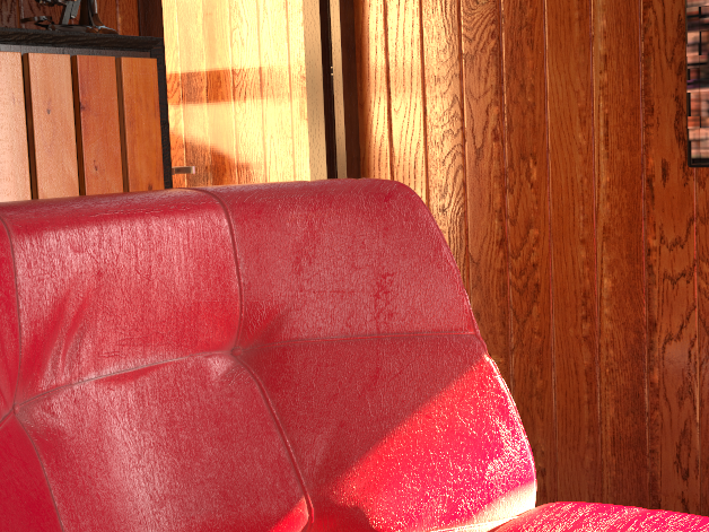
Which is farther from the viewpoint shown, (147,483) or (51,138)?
(51,138)

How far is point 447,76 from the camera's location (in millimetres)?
2568

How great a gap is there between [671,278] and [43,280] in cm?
175

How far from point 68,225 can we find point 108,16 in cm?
141

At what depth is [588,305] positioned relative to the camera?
240cm

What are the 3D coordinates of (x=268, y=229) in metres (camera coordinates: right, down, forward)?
(-0.08, -0.04, 0.96)

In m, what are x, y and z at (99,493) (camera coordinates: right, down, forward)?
(-0.21, 0.19, 0.83)

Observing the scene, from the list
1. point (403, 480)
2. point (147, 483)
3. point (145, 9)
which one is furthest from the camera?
point (145, 9)

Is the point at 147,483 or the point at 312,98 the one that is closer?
the point at 147,483

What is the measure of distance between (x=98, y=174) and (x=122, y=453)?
37.5 inches

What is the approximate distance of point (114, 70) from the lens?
1747 millimetres

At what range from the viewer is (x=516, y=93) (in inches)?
96.5

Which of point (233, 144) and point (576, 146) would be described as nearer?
point (576, 146)

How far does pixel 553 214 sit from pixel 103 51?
46.1 inches

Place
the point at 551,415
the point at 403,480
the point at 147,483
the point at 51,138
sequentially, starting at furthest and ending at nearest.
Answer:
the point at 551,415, the point at 51,138, the point at 403,480, the point at 147,483

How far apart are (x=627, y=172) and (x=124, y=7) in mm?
1183

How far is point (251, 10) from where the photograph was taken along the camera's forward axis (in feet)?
9.35

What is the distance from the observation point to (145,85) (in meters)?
1.80

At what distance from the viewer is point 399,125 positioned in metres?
2.68

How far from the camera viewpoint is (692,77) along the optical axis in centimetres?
212

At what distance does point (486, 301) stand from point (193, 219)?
5.67ft

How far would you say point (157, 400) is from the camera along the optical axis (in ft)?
2.98

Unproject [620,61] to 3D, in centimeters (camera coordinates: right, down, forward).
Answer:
(60, -46, 227)
